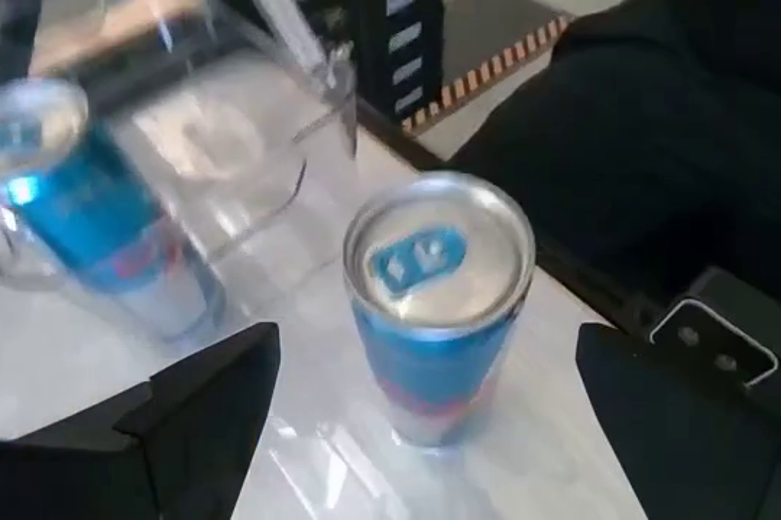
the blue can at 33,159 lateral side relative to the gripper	Left
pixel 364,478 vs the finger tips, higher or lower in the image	Lower
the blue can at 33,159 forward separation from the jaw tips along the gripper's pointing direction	6 cm
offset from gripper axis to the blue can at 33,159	Left 13 cm, up 4 cm
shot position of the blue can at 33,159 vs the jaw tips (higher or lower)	Higher
